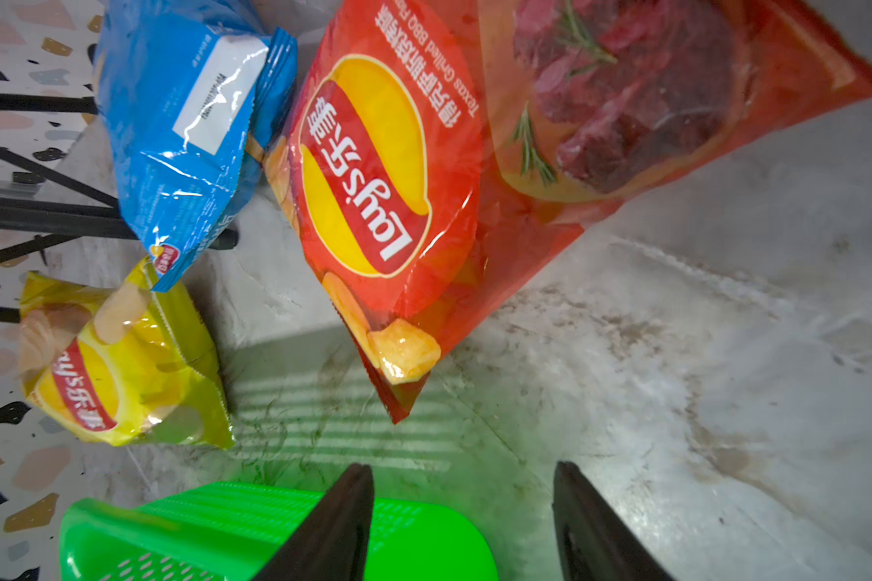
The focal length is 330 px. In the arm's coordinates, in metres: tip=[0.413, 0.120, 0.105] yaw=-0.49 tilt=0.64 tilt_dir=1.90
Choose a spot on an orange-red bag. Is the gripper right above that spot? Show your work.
Orange-red bag: pixel (388, 167)
Spot straight below the gripper: (545, 389)
Error right in the image ≈ -0.040 m
Error up in the image ≈ 0.092 m
Image right, in the arm's axes = (cos(yaw), sin(yaw)) = (cos(-0.49), sin(-0.49)) = (0.882, -0.471)
Image up, in the arm's axes = (-sin(yaw), cos(yaw)) = (0.471, 0.882)
Move = error right × image right + error up × image up = -0.040 × (0.882, -0.471) + 0.092 × (0.471, 0.882) = (0.008, 0.100) m
Target = tip + move = (0.413, 0.120) + (0.008, 0.100) = (0.421, 0.220) m
Distance to move = √(0.008² + 0.100²) = 0.100 m
Lined up (within 0.02 m)? 0.100 ≥ 0.02, so no
